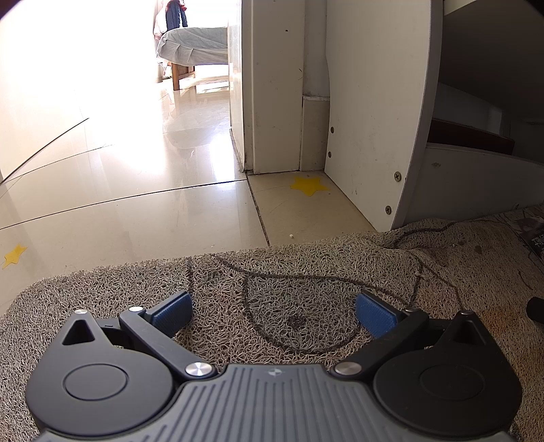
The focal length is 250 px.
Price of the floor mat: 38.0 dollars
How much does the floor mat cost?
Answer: The floor mat costs 38.0 dollars.
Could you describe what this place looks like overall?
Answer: It is an indoor space with a shiny tiled floor and a speckled grey-brown mat in front. White furniture with open shelving stands on the right, and a light cloth hangs over something in the background. Two black gripper jaws with blue inner tips are at the bottom.
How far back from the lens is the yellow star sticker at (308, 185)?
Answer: 291 mm
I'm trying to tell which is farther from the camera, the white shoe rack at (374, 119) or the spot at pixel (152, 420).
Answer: the white shoe rack at (374, 119)
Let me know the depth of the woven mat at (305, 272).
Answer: 177 mm
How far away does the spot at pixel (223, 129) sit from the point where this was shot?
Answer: 491 mm
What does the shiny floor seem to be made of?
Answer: Glossy tiles
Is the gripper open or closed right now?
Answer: Open
